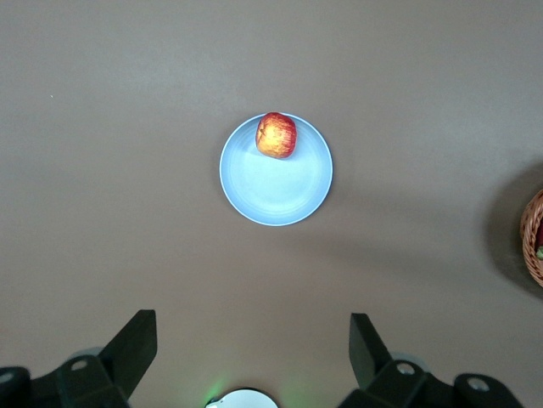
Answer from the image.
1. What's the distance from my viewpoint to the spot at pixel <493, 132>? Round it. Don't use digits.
fifty-eight centimetres
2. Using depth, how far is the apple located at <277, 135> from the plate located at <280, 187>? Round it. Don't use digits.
eleven centimetres
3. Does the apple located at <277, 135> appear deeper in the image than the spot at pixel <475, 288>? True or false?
false
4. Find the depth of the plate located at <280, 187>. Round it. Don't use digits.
sixty-one centimetres
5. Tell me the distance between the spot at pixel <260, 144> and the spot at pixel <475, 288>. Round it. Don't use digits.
fifty centimetres
